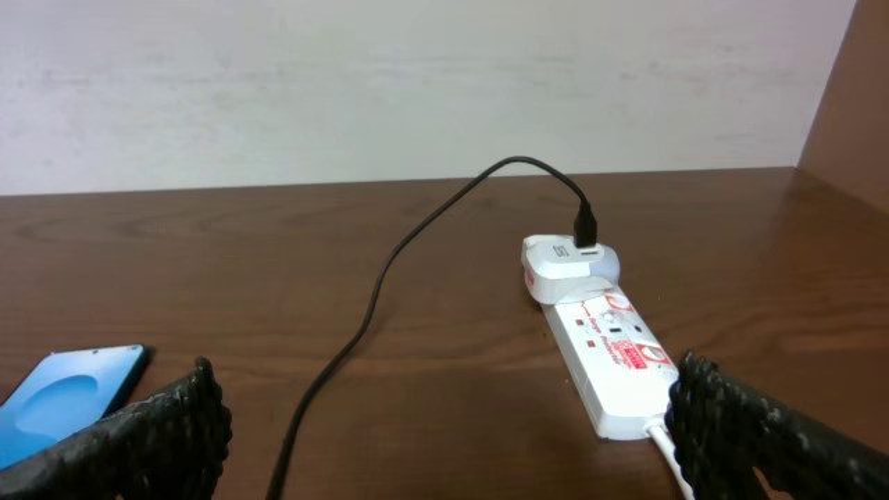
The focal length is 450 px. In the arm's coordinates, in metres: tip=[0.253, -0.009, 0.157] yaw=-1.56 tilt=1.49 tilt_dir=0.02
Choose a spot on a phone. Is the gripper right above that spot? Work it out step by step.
Phone: at (78, 386)
Going straight down, the gripper lands: below the picture
Gap right in the picture ≈ -0.254 m
Gap up in the picture ≈ 0.154 m
Picture right, in the arm's axes = (cos(yaw), sin(yaw)) = (cos(-1.56), sin(-1.56)) = (0.011, -1.000)
Picture up, in the arm's axes = (-sin(yaw), cos(yaw)) = (1.000, 0.011)
Move = gap right × picture right + gap up × picture up = -0.254 × (0.011, -1.000) + 0.154 × (1.000, 0.011) = (0.151, 0.256) m
Goal = tip + move = (0.253, -0.009) + (0.151, 0.256) = (0.404, 0.247) m
Length of the move = √(0.151² + 0.256²) = 0.297 m
Lined up (within 0.02 m)? 0.297 ≥ 0.02, so no
